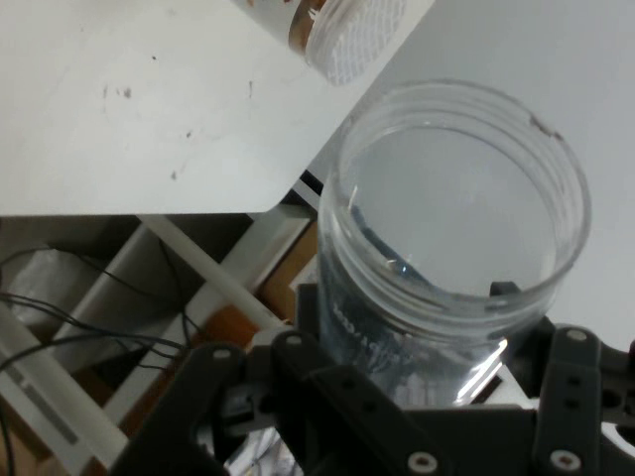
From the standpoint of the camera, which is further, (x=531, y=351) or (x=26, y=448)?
(x=26, y=448)

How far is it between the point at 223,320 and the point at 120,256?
26.7cm

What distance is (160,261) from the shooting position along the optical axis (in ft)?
4.308

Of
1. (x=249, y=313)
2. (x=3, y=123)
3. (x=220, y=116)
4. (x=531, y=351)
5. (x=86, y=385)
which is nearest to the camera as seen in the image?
(x=531, y=351)

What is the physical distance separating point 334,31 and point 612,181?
0.732 m

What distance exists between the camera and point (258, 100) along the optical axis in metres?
0.549

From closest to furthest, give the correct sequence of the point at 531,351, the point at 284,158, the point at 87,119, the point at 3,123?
the point at 531,351
the point at 3,123
the point at 87,119
the point at 284,158

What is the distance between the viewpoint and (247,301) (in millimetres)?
1134

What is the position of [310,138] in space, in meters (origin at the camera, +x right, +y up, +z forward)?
(-0.010, 0.118, 0.713)

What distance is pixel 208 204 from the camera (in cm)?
62.3

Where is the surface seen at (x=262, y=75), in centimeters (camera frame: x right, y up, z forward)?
(-4.8, 14.1, 52.3)

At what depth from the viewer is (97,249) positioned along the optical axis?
1499mm

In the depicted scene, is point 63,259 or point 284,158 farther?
point 63,259

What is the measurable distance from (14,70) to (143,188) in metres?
0.189

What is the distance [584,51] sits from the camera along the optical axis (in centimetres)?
88.3

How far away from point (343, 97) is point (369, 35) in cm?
37.6

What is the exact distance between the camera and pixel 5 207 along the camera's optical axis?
15.18 inches

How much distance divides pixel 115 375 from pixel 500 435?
1538mm

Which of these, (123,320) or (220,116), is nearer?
(220,116)

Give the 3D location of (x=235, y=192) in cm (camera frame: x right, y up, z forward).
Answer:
(-9.0, 4.9, 65.7)

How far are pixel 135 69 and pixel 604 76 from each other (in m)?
0.733

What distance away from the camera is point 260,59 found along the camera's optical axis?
50.0 cm

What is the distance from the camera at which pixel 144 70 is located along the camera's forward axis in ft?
1.305
